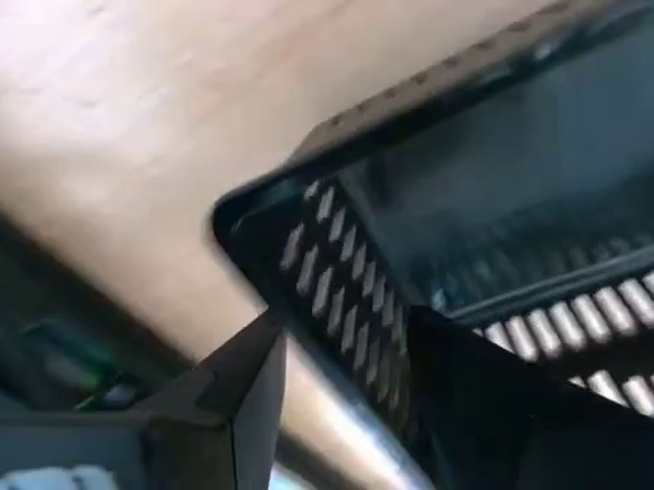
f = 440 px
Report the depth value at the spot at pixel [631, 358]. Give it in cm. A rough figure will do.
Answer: 15 centimetres or so.
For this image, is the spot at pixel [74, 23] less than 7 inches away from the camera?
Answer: yes
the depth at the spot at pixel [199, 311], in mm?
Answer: The spot at pixel [199, 311] sits about 156 millimetres away.
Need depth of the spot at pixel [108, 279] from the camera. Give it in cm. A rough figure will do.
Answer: Looks like 15 centimetres.
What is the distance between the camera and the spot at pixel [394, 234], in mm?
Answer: About 139 millimetres from the camera.
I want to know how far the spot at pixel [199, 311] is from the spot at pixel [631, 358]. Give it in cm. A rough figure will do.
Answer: Somewhere around 15 centimetres.
